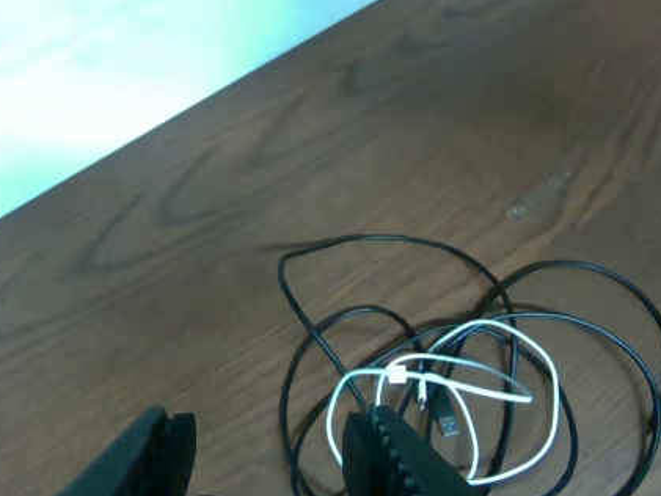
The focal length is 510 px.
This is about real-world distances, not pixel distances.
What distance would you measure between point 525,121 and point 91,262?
0.452 meters

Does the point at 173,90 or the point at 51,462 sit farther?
the point at 173,90

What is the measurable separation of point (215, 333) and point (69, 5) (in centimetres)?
29.2

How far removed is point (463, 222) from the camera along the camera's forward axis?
48.9cm

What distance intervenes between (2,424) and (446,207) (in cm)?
43.3

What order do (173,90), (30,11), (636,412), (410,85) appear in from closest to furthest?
(30,11), (636,412), (173,90), (410,85)

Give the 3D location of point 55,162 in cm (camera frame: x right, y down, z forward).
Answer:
(-27.2, -8.5, 47.7)

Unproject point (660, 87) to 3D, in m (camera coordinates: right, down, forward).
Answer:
(0.338, -0.167, 0.571)

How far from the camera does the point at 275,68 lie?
0.576m

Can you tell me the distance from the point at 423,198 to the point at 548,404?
0.674 ft

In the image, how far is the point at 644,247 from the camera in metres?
0.481

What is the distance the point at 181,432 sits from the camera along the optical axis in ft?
0.259

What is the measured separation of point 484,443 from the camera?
1.307 feet

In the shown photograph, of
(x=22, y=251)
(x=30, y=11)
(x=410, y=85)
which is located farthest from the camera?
(x=410, y=85)

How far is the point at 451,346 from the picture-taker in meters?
0.430

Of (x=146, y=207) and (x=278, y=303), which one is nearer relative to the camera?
(x=278, y=303)

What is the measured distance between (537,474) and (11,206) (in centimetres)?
52.3

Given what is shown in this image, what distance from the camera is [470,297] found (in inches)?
17.86

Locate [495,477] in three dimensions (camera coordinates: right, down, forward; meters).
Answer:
(0.119, 0.168, 0.385)

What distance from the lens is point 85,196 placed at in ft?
1.612

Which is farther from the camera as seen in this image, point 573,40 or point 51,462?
point 573,40

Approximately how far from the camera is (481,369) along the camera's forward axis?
42.5cm

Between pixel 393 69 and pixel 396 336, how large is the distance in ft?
1.006
